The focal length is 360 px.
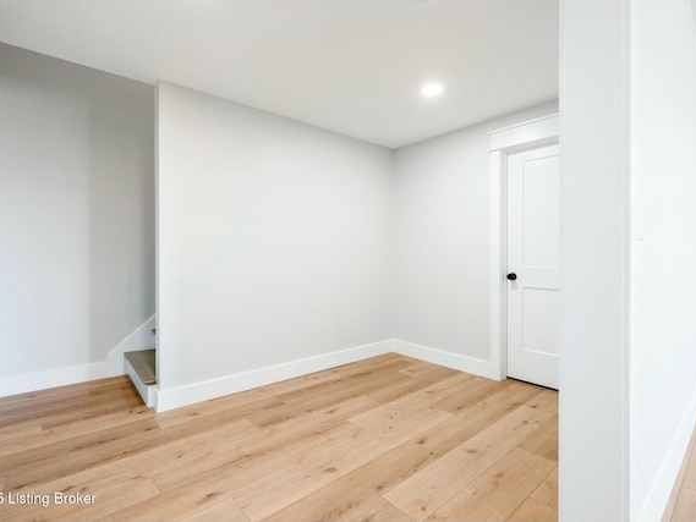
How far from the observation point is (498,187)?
3.20 metres

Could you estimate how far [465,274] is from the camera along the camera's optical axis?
3.48 meters

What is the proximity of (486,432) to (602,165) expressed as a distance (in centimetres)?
182

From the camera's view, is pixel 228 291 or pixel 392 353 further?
pixel 392 353

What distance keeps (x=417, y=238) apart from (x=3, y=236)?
3.62m

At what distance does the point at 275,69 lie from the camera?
2403mm

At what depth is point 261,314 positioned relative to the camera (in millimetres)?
3087

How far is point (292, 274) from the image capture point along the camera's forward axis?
331cm

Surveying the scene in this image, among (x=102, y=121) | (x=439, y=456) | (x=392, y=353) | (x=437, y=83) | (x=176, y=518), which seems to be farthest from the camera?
(x=392, y=353)

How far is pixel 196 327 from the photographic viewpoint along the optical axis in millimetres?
2722

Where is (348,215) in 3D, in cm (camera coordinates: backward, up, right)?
(-377, 48, 0)

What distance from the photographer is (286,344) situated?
3255 mm

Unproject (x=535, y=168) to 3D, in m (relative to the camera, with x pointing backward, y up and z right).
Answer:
(-3.09, 0.81, 1.63)

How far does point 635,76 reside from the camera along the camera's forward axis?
1069 millimetres

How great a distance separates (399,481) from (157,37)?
2748 millimetres

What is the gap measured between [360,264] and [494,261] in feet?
4.47

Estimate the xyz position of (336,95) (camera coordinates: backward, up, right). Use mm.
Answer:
(-2795, 1293, -84)

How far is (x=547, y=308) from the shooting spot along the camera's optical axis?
3.05 m

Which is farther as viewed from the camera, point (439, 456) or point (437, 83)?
point (437, 83)

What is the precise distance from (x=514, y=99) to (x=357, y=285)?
7.28ft

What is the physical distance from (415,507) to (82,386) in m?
2.87

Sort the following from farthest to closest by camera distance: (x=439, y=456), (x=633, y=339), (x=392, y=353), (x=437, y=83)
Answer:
(x=392, y=353), (x=437, y=83), (x=439, y=456), (x=633, y=339)

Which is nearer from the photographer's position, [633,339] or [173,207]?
[633,339]
